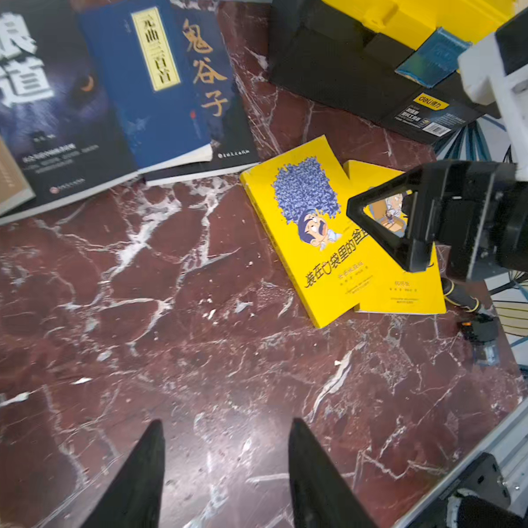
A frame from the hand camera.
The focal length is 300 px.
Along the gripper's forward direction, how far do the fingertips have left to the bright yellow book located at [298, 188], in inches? The bright yellow book located at [298, 188] is 13.1 inches ahead.
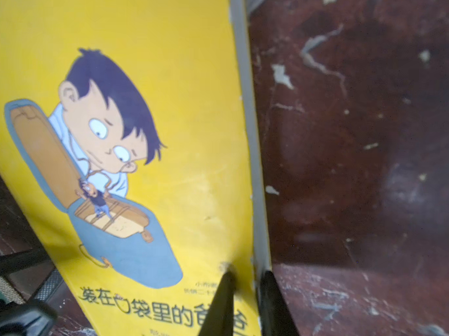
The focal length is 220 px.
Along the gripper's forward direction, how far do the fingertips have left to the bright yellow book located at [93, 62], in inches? The bright yellow book located at [93, 62] is 0.6 inches ahead.
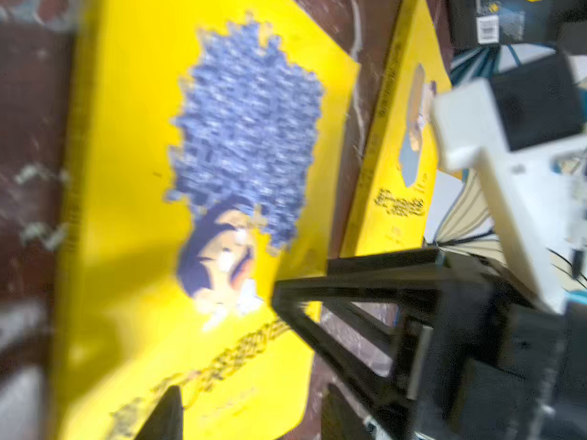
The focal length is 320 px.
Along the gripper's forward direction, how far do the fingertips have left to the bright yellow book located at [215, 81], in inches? The bright yellow book located at [215, 81] is 2.4 inches ahead.
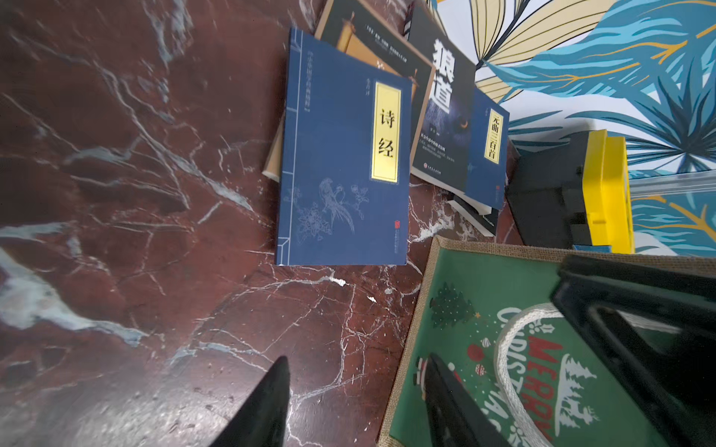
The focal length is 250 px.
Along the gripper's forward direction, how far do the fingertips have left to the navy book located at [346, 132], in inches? The navy book located at [346, 132] is 7.2 inches ahead.
